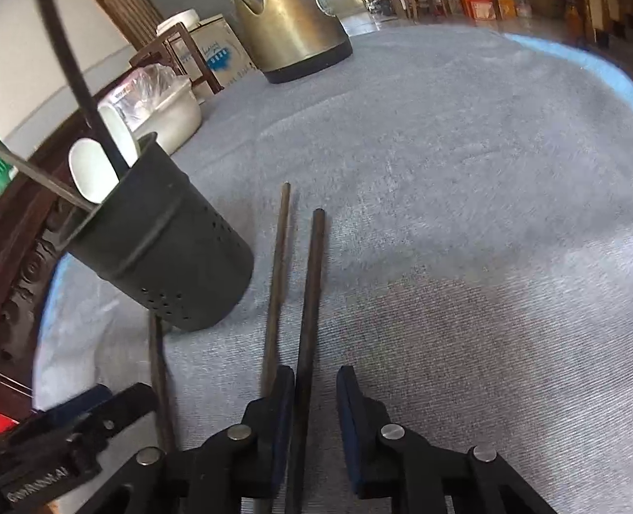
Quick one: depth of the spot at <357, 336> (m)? 0.132 meters
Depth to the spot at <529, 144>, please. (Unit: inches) 6.3 inches
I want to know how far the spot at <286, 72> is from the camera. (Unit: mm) 405 millimeters
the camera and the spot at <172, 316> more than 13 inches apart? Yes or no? no
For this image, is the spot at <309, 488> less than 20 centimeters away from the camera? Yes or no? yes
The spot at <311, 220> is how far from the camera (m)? 0.191 meters
